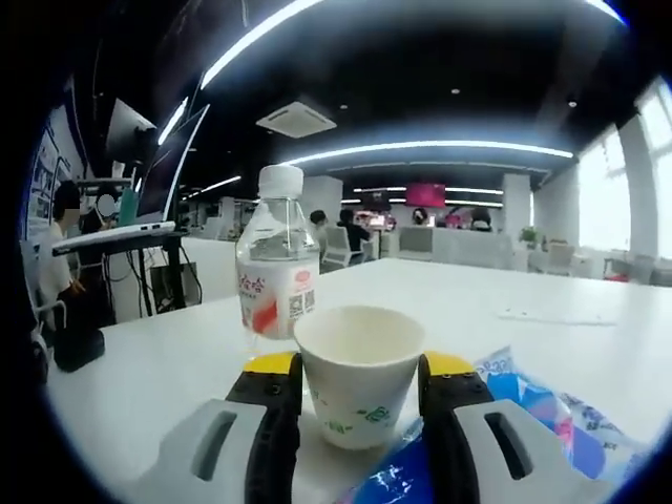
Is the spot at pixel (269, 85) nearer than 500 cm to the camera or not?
yep
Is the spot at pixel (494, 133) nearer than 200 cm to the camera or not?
nope
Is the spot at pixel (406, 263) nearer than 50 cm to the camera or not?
nope
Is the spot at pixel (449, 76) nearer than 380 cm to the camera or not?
yep
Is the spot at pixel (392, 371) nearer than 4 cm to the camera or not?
nope
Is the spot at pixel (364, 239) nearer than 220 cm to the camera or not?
nope
